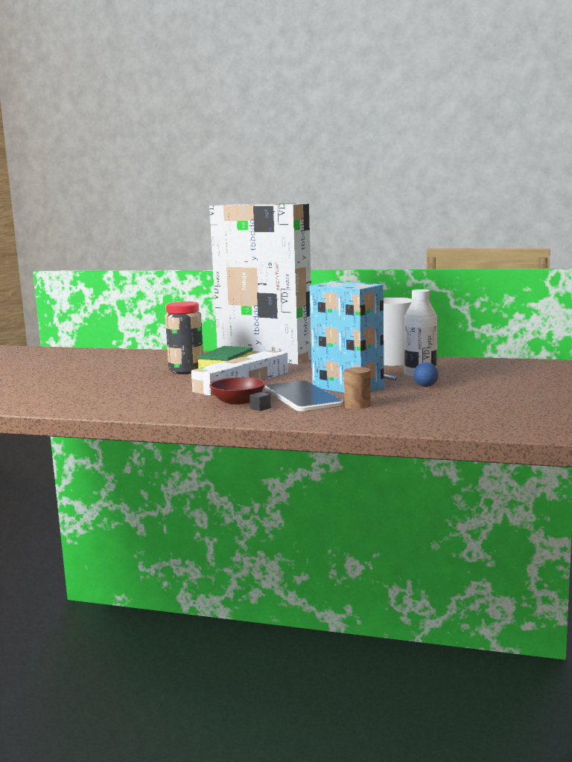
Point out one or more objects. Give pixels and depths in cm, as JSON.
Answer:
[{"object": "box", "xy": [263, 277], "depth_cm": 157.0}, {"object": "phone", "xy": [303, 396], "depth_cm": 131.1}]

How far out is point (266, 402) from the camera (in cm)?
127.2

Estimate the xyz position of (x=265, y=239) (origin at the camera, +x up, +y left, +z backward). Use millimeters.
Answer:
(258, 37, -1549)

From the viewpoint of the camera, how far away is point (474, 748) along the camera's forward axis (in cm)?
168.0

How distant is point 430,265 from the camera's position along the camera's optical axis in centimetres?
299.3

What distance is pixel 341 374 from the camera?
135.1 centimetres

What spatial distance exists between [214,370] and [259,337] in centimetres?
24.9

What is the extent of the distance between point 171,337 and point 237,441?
38.2 cm

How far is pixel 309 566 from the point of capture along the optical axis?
210.2 cm

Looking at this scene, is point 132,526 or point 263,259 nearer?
point 263,259

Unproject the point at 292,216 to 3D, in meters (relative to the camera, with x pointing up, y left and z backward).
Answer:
(0.293, -0.011, -1.507)

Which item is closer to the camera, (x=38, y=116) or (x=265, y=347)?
(x=265, y=347)

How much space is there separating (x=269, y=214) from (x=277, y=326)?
204 mm

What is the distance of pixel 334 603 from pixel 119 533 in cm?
59.4

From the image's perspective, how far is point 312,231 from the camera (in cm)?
457.8

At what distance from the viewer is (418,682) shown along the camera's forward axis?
190.2 cm

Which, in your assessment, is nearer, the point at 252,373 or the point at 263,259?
the point at 252,373

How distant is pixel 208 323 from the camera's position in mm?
2025
